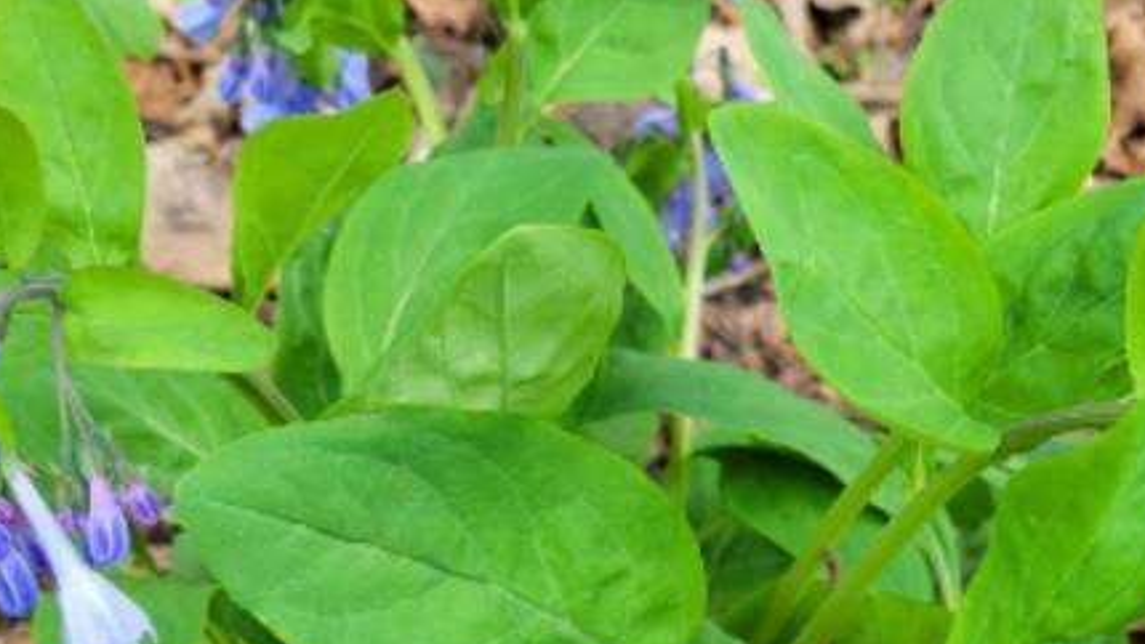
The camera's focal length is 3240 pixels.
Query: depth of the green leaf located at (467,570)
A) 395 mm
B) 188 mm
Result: A
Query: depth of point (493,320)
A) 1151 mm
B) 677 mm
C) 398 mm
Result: C
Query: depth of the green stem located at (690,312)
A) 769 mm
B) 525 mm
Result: B
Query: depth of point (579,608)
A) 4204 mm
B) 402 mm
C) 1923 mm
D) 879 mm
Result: B
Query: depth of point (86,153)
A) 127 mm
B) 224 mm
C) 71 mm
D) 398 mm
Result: D
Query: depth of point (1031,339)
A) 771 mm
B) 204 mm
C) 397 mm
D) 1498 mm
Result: C
